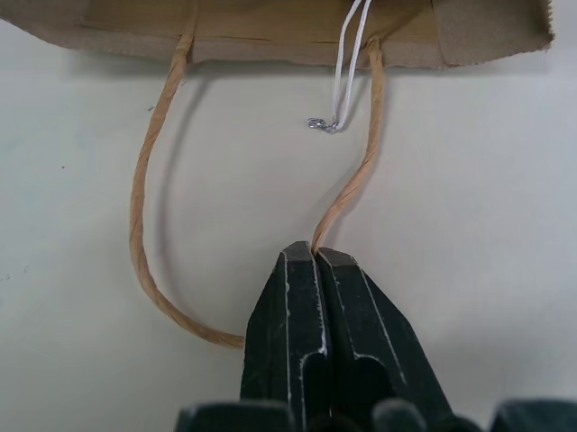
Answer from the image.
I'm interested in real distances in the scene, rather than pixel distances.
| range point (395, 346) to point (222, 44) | 11.0 cm |
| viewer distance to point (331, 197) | 11.2 cm |
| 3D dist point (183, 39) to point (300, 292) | 9.9 cm |
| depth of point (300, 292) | 6.9 cm |
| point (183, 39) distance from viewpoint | 12.1 cm |
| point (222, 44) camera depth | 12.2 cm |
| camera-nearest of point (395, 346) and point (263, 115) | Point (395, 346) |
